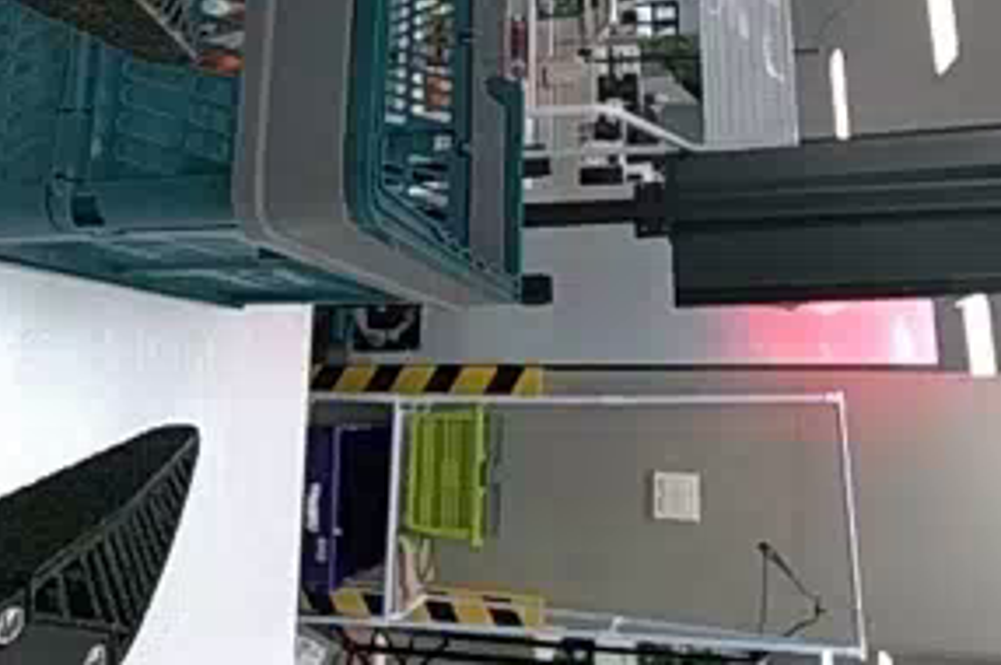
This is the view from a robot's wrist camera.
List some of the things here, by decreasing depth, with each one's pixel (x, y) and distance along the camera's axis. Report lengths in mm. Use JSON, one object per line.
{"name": "green plastic crate", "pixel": [449, 463], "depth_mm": 1928}
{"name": "white metal rack", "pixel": [397, 610], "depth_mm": 1875}

